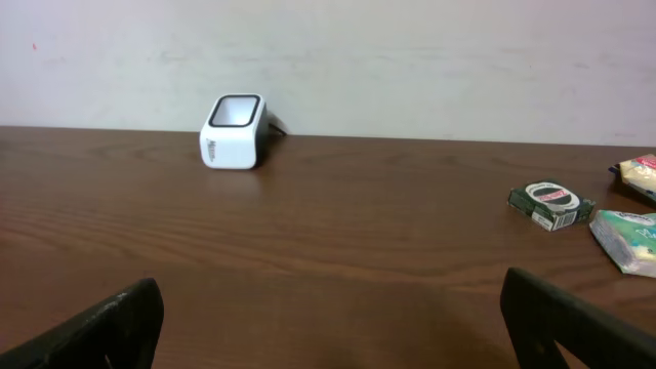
Q1. Ignore everything else; how wide is the scanner? Reply in plain English.
A1. I'd put it at 10.7 centimeters.

Q2. Could you work out the distance between the light blue packet @ x=630, y=239 and the small dark round-labelled pack @ x=550, y=205? Reply in plain English.
A2. Looks like 7.7 centimeters.

